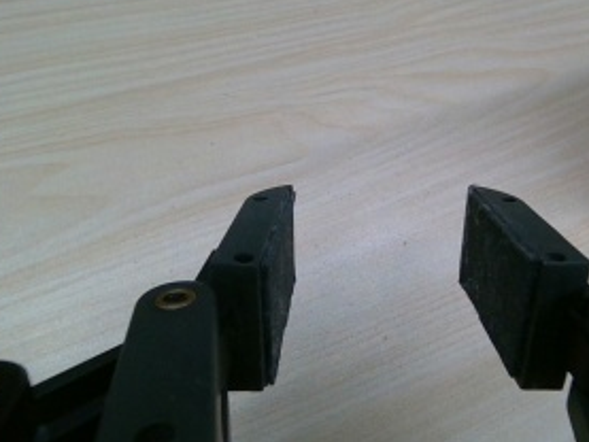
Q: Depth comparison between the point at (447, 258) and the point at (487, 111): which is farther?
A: the point at (487, 111)
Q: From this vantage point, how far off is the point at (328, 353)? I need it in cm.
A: 13.9 centimeters
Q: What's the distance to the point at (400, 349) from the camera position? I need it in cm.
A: 13.8 centimeters
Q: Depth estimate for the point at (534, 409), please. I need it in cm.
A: 12.7 centimeters
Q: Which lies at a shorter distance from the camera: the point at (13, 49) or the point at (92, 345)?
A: the point at (92, 345)
